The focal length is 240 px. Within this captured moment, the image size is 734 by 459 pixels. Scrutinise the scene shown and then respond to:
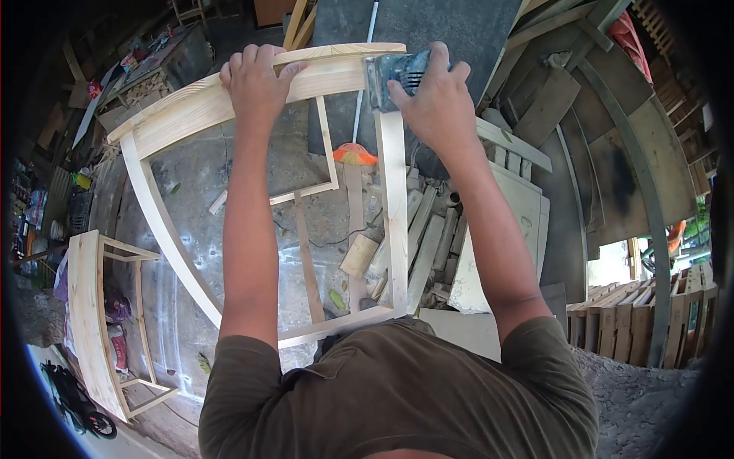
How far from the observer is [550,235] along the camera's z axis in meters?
1.091

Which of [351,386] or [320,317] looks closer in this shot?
[351,386]

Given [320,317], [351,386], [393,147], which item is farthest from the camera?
[320,317]

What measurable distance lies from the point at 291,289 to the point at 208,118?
4.167 feet

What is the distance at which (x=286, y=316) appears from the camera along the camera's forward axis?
133.7 cm

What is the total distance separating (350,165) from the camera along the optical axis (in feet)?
5.374

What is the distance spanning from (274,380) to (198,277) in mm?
372

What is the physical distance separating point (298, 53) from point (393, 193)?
0.322 metres

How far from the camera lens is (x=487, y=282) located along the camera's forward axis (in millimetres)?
303

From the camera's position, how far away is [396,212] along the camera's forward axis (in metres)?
0.506

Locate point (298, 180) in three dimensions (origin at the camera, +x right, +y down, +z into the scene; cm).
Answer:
(-50.9, -33.8, 159.5)

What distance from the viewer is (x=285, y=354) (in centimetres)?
126.9

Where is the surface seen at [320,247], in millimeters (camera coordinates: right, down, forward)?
(-309, 119, 1453)

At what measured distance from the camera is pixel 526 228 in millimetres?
1068

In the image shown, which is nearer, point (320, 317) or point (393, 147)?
point (393, 147)

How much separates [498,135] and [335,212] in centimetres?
113.4

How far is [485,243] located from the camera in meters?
0.277

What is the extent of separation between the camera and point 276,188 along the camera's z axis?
1.572 meters

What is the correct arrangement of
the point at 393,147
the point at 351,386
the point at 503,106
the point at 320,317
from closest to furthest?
the point at 351,386
the point at 393,147
the point at 320,317
the point at 503,106

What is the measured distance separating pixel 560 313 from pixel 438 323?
79.0cm

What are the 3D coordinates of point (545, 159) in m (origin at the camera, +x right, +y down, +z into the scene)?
(1.152, -0.453, 1.179)

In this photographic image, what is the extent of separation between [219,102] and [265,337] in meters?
0.359
